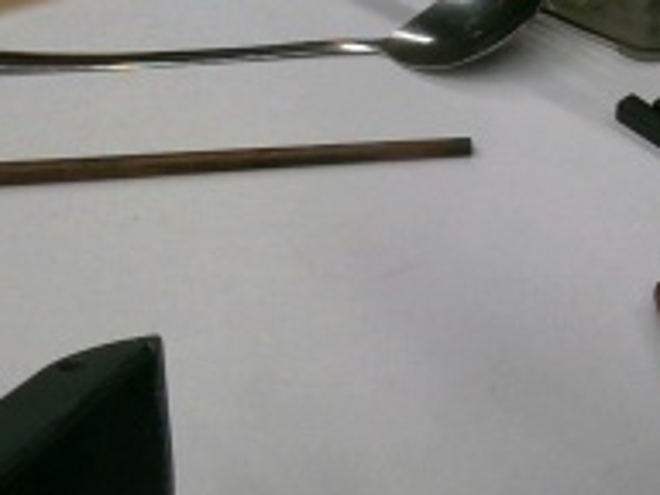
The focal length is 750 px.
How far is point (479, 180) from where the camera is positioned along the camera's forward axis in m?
0.184

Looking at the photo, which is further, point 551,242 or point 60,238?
point 60,238

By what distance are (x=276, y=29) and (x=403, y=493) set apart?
0.542ft

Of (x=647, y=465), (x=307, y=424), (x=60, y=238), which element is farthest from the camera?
(x=60, y=238)

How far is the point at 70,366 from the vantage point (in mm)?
79

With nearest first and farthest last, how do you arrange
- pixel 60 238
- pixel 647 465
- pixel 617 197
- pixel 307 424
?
pixel 647 465 < pixel 307 424 < pixel 617 197 < pixel 60 238

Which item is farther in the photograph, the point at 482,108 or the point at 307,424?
the point at 482,108

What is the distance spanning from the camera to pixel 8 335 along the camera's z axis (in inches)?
7.03

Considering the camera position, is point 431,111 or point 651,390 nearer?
point 651,390

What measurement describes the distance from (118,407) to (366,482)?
7.2 cm

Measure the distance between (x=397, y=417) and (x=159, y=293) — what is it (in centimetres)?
6.6

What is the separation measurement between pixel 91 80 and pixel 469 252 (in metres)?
0.139

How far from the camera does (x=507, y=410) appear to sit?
0.139m

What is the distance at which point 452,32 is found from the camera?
0.212m

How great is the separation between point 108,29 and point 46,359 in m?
0.135

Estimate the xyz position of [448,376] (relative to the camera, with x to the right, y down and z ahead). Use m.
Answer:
(0.024, 0.026, 0.148)

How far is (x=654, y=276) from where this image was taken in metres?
0.154

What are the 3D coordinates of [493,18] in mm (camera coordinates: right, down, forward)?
(46, -63, 208)

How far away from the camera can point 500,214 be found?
17.5 centimetres

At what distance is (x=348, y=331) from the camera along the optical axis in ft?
0.526

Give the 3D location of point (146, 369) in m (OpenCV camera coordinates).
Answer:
(-0.018, 0.013, 0.080)

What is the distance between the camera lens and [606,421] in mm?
133

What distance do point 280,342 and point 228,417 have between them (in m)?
0.020
